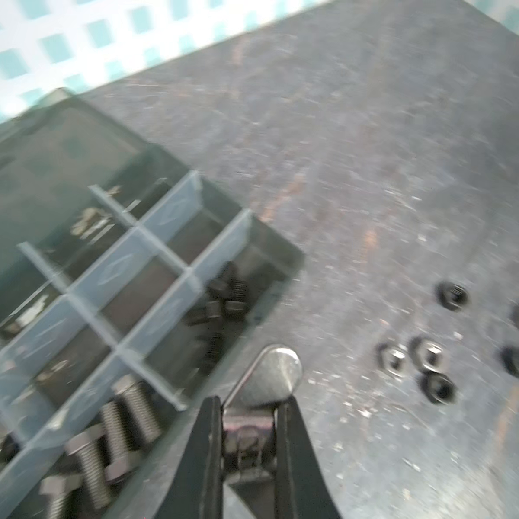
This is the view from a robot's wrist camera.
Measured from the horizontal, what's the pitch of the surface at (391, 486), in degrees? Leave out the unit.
0
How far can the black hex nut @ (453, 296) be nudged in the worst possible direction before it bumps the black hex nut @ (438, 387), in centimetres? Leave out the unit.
5.9
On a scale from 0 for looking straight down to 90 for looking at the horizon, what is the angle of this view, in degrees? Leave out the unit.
25
